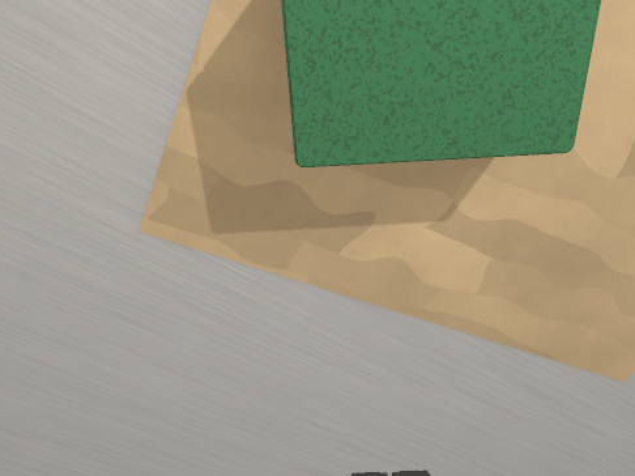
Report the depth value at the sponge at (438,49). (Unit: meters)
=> Approximately 0.20 m.
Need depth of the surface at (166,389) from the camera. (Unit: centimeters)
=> Depth: 34 cm.
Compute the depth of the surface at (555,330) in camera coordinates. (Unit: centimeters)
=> It's roughly 32 cm from the lens.
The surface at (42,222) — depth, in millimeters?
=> Estimated at 282 mm.
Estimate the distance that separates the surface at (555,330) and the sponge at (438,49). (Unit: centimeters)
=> That's roughly 18 cm.
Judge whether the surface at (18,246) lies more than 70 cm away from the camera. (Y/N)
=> N
